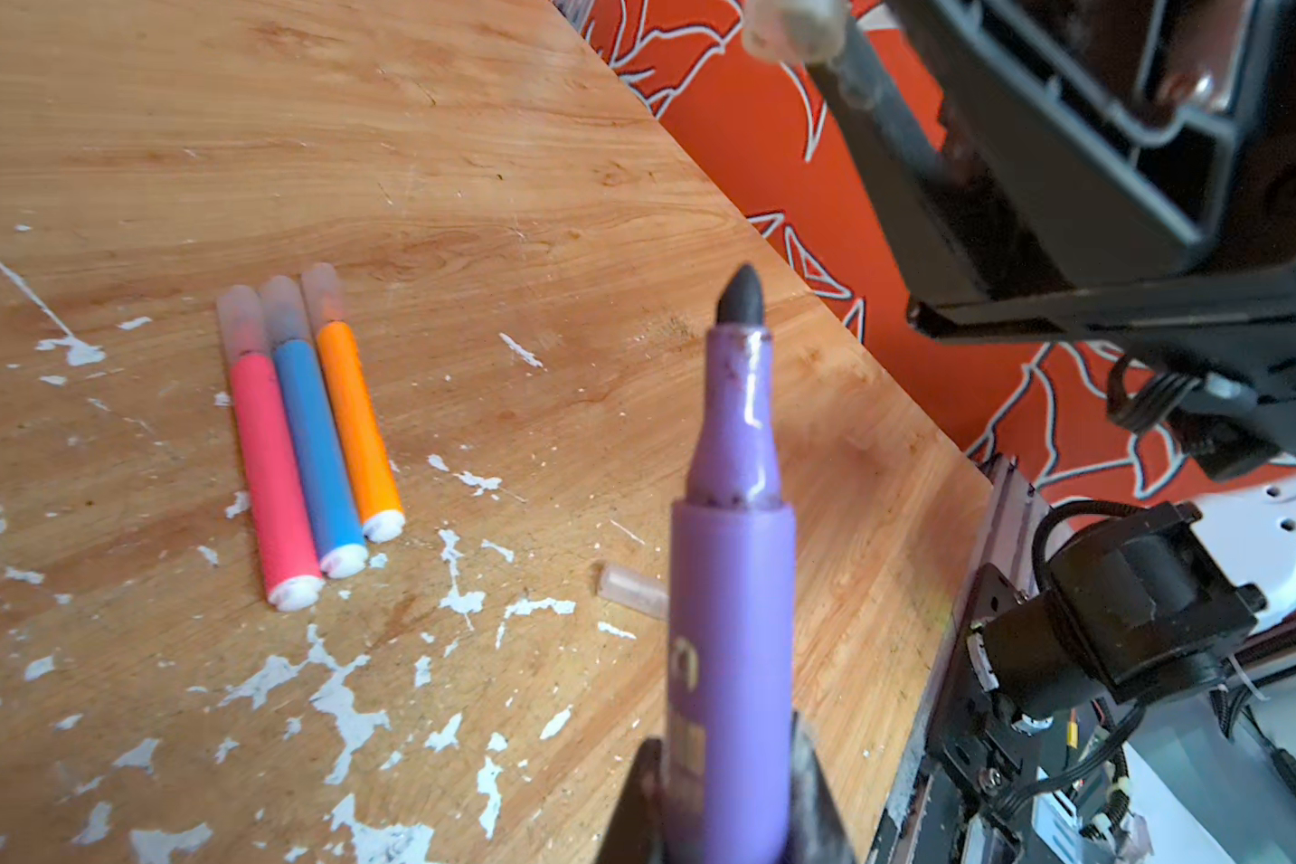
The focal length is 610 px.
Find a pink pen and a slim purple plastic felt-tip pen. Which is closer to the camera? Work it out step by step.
Pink pen: pixel (265, 441), depth ≈ 22.4 cm
Slim purple plastic felt-tip pen: pixel (729, 626), depth ≈ 6.6 cm
Comparison: 6.6 < 22.4
Answer: slim purple plastic felt-tip pen
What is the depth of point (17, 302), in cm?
21.6
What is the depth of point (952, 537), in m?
0.49
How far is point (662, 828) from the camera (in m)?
0.07
